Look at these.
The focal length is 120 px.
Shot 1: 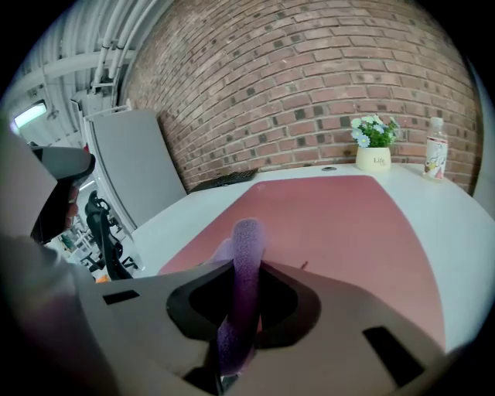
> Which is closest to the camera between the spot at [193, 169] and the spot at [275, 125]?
the spot at [275, 125]
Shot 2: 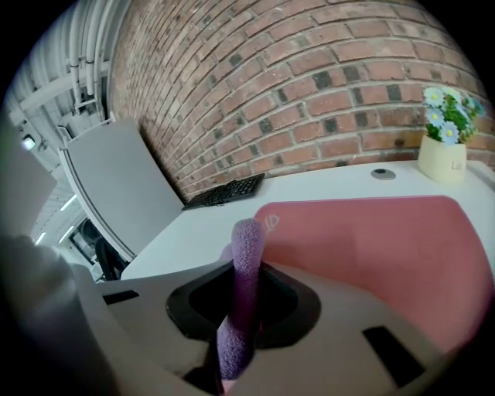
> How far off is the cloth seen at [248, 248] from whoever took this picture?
3.7 in
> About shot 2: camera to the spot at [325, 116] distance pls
8.8 in
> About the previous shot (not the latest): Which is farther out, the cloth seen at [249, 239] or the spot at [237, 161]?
the spot at [237, 161]
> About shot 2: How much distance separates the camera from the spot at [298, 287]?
2.3 in
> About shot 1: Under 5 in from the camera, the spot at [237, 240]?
yes
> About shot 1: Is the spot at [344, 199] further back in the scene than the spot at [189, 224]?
no
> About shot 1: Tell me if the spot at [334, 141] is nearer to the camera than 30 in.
yes
